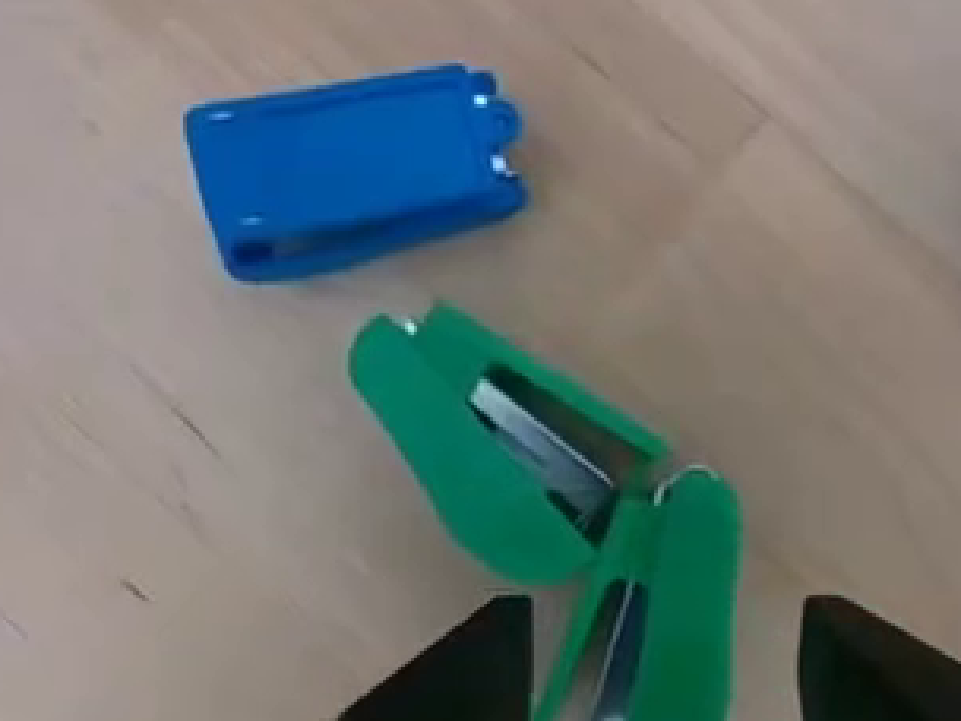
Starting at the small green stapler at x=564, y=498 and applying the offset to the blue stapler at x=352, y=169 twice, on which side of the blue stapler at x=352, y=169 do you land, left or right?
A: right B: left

B

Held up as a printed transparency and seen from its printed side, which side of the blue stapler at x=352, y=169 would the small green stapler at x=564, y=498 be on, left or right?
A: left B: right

B

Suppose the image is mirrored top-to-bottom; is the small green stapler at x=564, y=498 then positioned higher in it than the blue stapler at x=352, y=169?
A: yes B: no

A

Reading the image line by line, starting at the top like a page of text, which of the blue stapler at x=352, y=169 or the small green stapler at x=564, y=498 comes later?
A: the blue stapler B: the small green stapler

B

